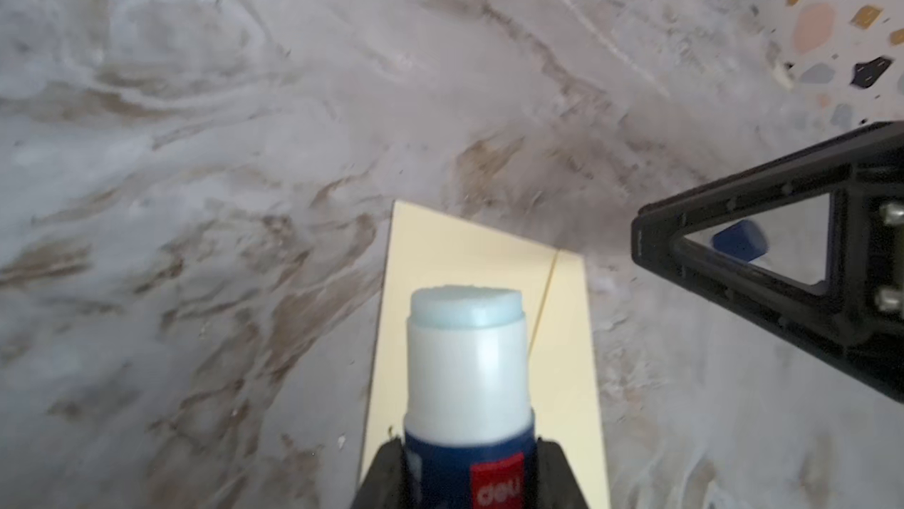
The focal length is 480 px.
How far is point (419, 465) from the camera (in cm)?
8.3
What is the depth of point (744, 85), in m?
0.499
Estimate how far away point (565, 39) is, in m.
0.367
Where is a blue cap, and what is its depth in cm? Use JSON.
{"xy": [440, 306], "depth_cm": 8.5}
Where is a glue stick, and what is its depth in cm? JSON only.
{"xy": [469, 415], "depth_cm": 8.2}
